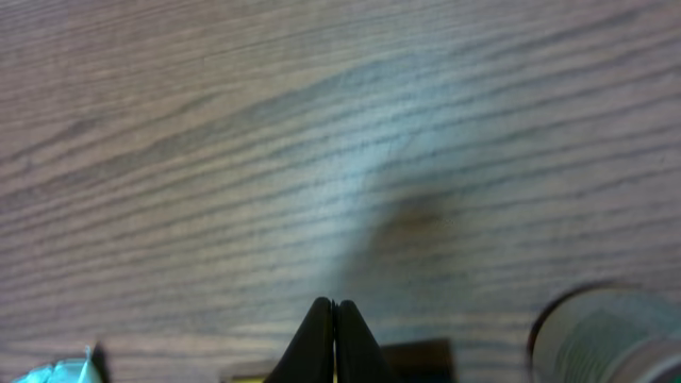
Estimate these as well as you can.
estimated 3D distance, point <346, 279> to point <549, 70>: 13.0 cm.
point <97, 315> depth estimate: 18.8 cm.
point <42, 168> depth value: 19.4 cm.
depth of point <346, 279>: 16.5 cm.
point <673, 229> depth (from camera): 14.1 cm.
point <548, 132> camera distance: 14.9 cm.
